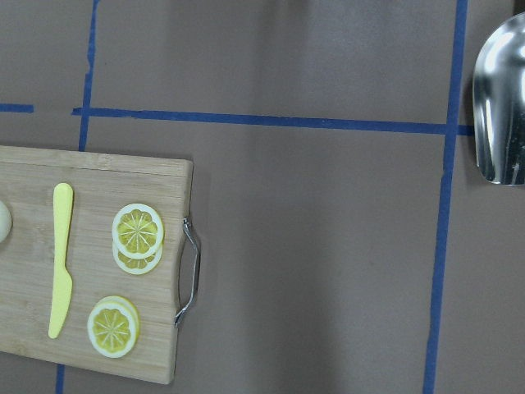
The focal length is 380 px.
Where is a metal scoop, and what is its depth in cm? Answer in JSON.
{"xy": [498, 90], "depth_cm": 33.8}
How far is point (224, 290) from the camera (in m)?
0.41
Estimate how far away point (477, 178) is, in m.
0.36
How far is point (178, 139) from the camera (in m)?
0.42
